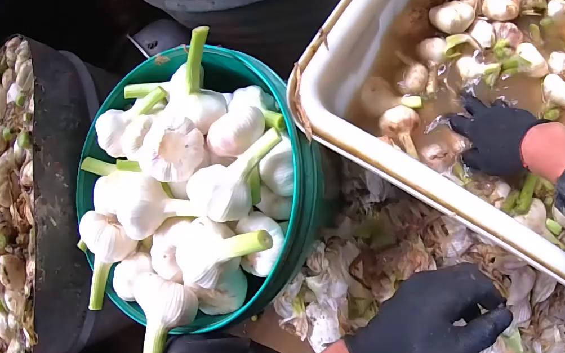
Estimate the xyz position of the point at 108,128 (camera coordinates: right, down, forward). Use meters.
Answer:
(-0.209, -0.062, 0.368)

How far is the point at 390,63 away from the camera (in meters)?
0.40

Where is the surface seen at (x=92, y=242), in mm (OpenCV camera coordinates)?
(-215, 59, 335)

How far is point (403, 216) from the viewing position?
50.0cm

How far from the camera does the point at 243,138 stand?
0.30 metres

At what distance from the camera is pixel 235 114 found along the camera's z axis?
0.30 meters

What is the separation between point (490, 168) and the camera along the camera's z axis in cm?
31.7

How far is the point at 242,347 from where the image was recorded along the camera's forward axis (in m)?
0.32

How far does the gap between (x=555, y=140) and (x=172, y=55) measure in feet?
1.31

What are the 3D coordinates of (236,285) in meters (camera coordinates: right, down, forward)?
(-0.051, 0.106, 0.339)

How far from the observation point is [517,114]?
0.996 ft

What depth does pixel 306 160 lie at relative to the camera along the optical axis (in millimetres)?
322

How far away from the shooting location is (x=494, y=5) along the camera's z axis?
353 mm
